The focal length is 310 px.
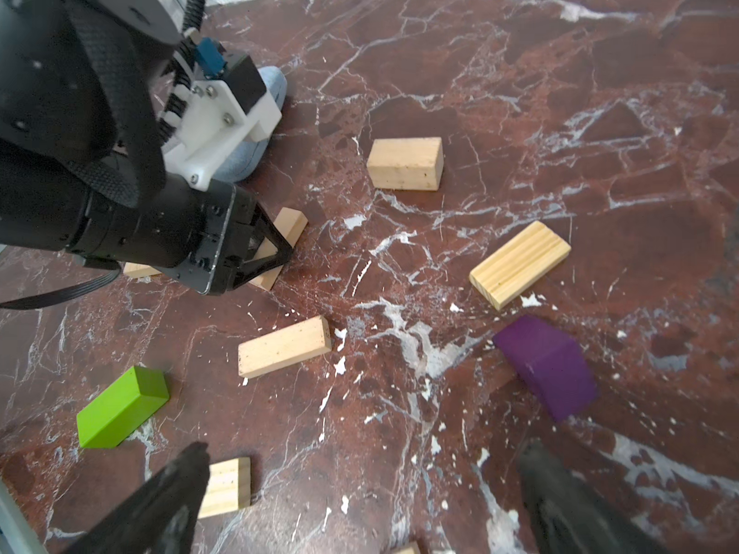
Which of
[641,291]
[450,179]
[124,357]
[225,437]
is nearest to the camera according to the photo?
[641,291]

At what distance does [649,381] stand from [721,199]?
12.8 cm

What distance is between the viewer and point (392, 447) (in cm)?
20.5

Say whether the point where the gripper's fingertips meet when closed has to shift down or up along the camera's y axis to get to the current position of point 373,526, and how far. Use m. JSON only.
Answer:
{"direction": "down", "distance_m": 0.092}

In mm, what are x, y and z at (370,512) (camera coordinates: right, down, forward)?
(0, 137, 193)

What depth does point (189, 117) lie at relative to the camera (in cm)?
19.2

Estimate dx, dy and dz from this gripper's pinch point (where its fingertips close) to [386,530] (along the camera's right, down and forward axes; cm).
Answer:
(1.4, 9.2, 9.4)

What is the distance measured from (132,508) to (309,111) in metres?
0.393

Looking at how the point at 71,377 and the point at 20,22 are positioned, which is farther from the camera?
the point at 71,377

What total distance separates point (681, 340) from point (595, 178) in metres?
0.118

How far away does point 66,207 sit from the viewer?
0.137 m

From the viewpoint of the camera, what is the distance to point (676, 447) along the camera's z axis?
0.169 metres

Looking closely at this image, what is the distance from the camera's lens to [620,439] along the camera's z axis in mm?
176

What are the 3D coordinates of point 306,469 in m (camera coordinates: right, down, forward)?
(-0.044, 0.125, 0.214)

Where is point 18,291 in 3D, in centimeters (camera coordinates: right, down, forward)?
(-47.4, 1.8, 40.4)

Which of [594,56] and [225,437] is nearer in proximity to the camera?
[225,437]

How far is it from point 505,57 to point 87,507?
540 mm

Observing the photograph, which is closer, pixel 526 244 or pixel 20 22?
pixel 20 22

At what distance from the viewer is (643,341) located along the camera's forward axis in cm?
19.2

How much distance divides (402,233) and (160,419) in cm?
25.6

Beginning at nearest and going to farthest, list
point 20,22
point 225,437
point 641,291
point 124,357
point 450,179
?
point 20,22, point 641,291, point 225,437, point 450,179, point 124,357

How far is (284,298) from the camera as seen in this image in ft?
0.912

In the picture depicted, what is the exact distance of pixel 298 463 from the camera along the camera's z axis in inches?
8.54

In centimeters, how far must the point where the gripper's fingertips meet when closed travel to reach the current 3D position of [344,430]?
13.4

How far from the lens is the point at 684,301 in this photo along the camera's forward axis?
195 mm

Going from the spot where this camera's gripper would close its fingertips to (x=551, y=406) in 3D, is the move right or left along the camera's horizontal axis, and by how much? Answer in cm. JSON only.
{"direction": "right", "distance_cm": 10.8}

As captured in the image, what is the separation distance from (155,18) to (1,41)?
53mm
